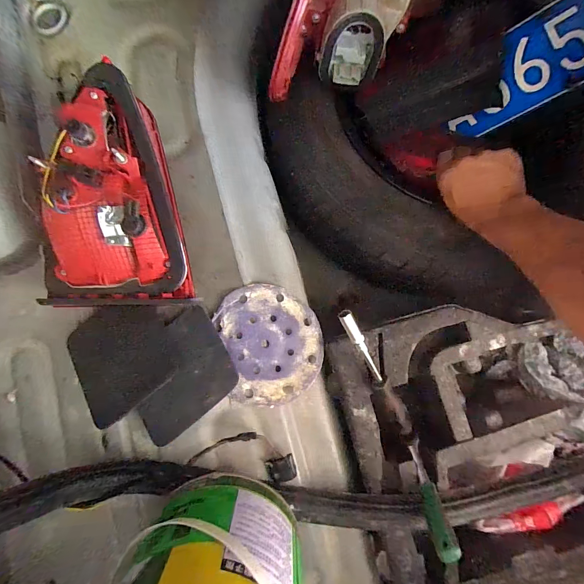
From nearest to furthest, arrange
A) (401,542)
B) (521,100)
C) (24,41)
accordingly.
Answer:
1. (401,542)
2. (24,41)
3. (521,100)

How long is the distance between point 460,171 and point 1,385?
1.992ft

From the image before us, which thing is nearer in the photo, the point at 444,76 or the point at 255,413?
the point at 255,413

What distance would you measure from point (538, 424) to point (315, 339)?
0.278m

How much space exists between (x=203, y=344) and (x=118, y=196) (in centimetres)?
17.8

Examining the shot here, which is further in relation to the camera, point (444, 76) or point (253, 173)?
point (444, 76)

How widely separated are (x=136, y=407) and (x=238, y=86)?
0.442 metres

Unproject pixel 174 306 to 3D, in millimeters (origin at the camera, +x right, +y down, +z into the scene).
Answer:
(-135, 17, 374)

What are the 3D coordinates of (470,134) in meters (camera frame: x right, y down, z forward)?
(0.314, -0.275, 0.567)

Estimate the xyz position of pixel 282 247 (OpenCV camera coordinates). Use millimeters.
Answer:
(-12, -58, 427)

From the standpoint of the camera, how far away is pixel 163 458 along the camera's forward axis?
1.203 feet

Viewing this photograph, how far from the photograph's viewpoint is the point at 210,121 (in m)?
0.429

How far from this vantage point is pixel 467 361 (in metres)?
0.402

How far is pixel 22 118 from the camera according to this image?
1.313 ft

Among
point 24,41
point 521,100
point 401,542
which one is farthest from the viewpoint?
point 521,100

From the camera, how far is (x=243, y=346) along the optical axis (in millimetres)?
379

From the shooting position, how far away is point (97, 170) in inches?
12.22

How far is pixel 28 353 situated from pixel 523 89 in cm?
82.4

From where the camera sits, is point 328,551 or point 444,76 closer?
point 328,551

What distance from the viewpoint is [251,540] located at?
0.262 meters

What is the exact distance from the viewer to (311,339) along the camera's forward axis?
1.307 ft

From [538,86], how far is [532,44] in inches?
2.88

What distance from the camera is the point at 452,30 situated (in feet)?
1.837
